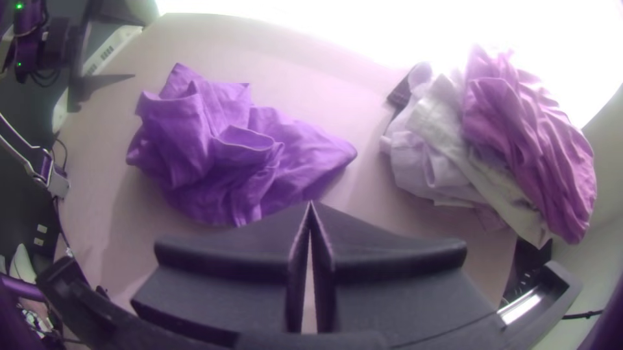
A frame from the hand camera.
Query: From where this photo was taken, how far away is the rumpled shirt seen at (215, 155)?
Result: Approximately 243 millimetres.
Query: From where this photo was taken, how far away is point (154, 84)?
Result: Approximately 418 millimetres.
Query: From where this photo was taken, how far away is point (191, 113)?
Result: Approximately 235 millimetres.
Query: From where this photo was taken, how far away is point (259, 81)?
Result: Approximately 400 millimetres.
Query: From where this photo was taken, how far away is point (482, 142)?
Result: Approximately 191 millimetres.
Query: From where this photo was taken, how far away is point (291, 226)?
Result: Approximately 66 millimetres.
